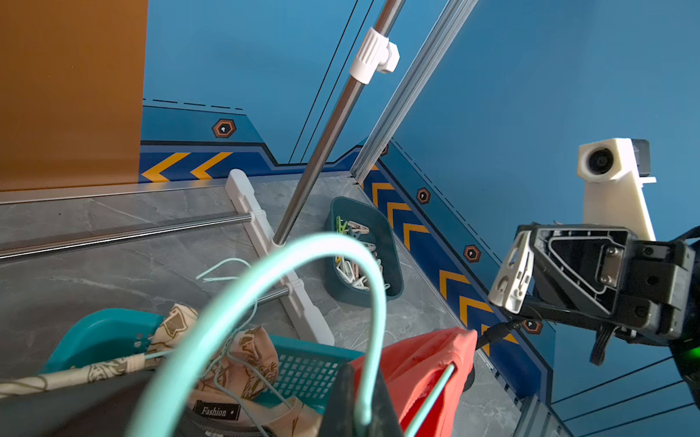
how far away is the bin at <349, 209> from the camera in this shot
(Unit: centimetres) 72.9
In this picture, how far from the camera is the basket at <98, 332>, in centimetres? 30.2
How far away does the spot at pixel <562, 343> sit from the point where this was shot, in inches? 24.5
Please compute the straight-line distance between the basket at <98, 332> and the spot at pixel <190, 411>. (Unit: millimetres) 121
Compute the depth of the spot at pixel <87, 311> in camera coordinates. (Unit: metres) 0.391
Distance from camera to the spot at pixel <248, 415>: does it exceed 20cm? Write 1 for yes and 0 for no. 1
